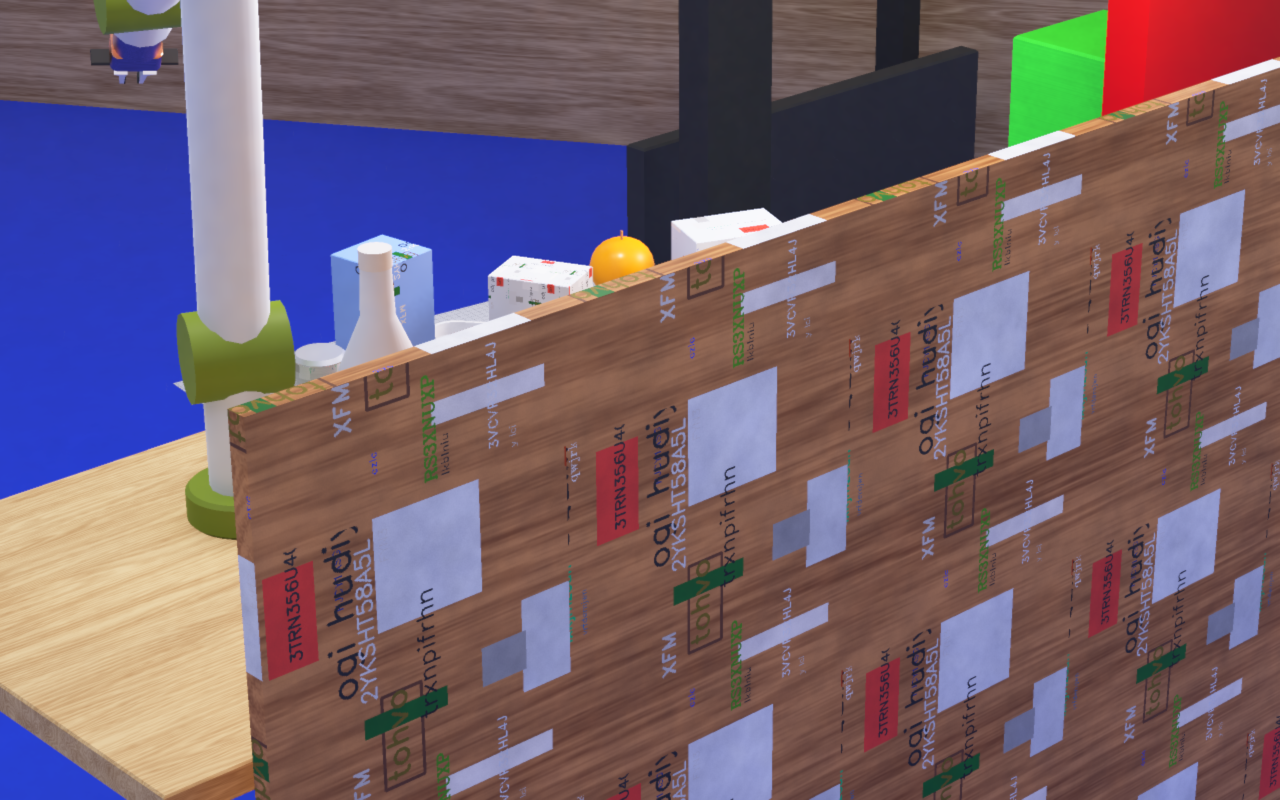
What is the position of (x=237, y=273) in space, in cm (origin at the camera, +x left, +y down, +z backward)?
(36.2, -11.4, -253.8)

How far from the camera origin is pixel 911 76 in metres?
5.237

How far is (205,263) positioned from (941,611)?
73.6 cm

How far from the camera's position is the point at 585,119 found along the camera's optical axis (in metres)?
5.737

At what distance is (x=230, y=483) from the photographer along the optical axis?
8.637 ft

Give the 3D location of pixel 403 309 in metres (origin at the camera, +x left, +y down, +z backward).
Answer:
(0.231, -0.088, -2.763)

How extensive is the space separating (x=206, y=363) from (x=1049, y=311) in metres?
0.764

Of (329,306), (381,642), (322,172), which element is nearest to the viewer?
(381,642)

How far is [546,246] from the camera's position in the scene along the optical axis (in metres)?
5.203

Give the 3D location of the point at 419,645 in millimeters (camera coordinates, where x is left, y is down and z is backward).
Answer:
(166, 185, -2126)

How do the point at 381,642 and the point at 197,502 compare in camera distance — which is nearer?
the point at 381,642

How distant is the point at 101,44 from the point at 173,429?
172.7cm

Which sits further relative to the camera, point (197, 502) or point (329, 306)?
point (329, 306)

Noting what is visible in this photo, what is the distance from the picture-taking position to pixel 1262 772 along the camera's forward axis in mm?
3054

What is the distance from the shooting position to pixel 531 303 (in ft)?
9.155

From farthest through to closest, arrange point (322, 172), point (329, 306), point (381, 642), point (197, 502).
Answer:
1. point (322, 172)
2. point (329, 306)
3. point (197, 502)
4. point (381, 642)

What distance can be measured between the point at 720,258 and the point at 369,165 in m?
3.478

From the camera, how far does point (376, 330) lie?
2493mm

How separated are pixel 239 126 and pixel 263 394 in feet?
0.890

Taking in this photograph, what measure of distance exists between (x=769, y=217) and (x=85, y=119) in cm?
303.4

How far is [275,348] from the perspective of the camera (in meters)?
2.582

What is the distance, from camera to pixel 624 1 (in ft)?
18.429

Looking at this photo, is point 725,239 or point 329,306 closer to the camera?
point 725,239
